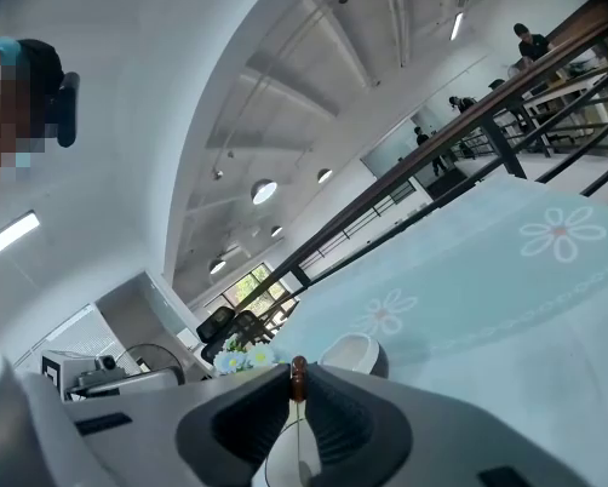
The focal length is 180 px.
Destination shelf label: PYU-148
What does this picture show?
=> A tilted wide-angle view from a gripper over a table with a pale blue floral cloth, in a white room with hanging lamps, a railing and people working in the background.
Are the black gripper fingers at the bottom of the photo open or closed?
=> Closed, or nearly so
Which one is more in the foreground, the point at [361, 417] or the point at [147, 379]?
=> point at [361, 417]
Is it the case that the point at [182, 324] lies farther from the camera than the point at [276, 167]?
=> No
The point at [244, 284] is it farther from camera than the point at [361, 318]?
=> Yes
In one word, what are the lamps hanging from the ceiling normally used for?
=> Lighting
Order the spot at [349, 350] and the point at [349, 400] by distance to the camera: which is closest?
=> point at [349, 400]
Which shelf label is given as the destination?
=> PYU-148
